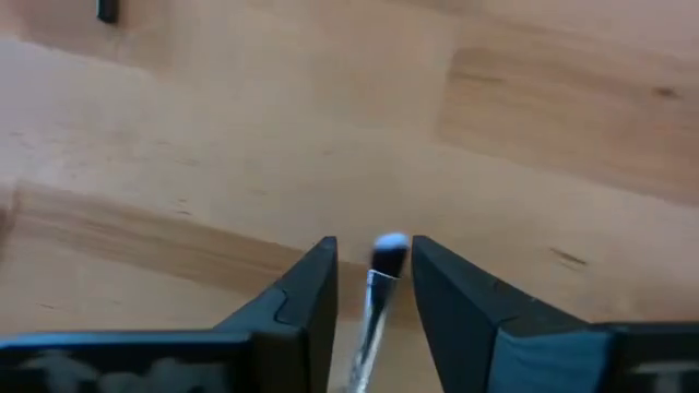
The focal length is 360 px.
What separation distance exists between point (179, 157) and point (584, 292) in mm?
141

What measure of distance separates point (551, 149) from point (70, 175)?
15.9cm

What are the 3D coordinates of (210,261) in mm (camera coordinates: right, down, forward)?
(-46, 23, 118)

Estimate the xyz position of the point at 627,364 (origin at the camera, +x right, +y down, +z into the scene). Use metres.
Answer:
(0.029, 0.017, 0.036)

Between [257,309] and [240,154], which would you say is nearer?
[257,309]

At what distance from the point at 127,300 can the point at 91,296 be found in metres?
0.01

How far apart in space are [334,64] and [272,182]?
4.3 cm

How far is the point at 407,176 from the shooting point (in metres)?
0.12

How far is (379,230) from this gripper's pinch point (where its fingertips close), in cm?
1.0

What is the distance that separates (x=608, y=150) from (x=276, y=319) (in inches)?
4.57

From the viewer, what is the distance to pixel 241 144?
11.6 cm

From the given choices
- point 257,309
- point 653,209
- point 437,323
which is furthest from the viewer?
point 653,209

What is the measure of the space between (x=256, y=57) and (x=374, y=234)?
0.07 meters

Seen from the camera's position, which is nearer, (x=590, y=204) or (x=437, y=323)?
(x=437, y=323)

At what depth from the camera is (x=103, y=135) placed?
0.12m

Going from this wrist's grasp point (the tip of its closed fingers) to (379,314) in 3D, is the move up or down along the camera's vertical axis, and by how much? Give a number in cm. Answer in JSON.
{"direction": "down", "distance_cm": 2.2}

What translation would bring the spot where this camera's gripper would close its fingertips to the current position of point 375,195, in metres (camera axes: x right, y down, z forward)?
(-0.002, -0.018, 0.007)

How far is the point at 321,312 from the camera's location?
0.07 metres

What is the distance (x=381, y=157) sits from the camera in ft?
0.38

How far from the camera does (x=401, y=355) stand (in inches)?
4.67

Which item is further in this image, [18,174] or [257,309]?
[18,174]

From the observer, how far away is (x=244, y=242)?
4.64 inches

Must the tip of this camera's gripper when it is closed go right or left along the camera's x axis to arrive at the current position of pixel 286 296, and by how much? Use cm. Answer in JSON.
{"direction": "left", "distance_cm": 2.2}

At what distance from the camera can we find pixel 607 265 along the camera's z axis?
11.5 centimetres

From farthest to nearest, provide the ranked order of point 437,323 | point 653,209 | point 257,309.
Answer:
point 653,209 → point 437,323 → point 257,309

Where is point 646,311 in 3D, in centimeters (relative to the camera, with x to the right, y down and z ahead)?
(9.8, 3.9, 11.6)

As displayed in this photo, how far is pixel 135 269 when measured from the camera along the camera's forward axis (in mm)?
119
